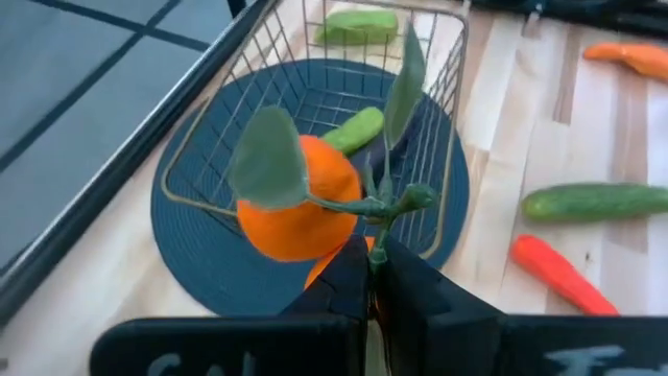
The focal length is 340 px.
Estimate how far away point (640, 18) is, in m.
0.51
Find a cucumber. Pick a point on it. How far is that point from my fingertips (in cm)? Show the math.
Where the fingertips would meet: pixel (368, 250), depth: about 11.0 cm
Cucumber: pixel (580, 202), depth: about 34.2 cm
Forward = object depth - fingertip depth = 34.2 - 11.0 = 23.2 cm
Right of the fingertips: about 23.9 cm
Down from the fingertips: about -0.8 cm
Distance = sqrt(forward^2 + right^2 + down^2) = sqrt(23.2^2 + 23.9^2 + (-0.8)^2) = 33.3 cm
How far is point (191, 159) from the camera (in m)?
0.43
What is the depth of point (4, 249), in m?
1.29
